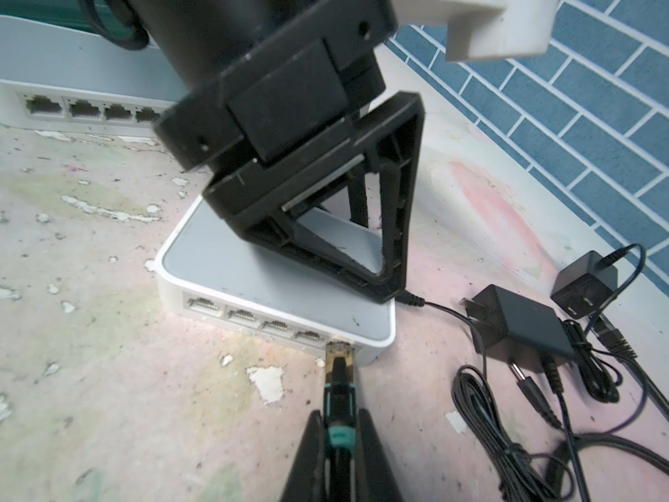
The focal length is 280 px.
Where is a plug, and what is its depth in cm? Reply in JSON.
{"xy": [584, 286], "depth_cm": 22.4}
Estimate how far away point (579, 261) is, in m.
0.253
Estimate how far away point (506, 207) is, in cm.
32.5
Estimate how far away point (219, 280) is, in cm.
11.2
